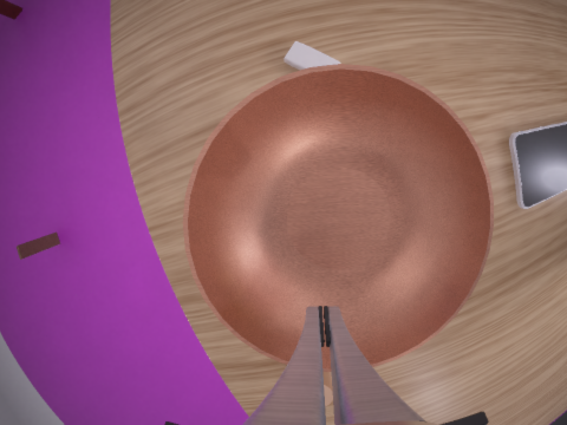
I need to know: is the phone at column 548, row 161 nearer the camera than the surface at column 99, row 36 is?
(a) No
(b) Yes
(b)
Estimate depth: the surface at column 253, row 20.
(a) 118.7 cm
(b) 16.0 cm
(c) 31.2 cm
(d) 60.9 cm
(b)
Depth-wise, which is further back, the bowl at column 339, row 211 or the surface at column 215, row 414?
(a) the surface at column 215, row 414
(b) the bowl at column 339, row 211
(a)
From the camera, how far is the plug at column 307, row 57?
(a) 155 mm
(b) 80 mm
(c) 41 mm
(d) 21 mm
(a)
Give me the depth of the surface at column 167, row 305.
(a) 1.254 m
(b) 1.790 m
(a)
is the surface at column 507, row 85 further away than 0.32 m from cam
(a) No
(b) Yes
(a)
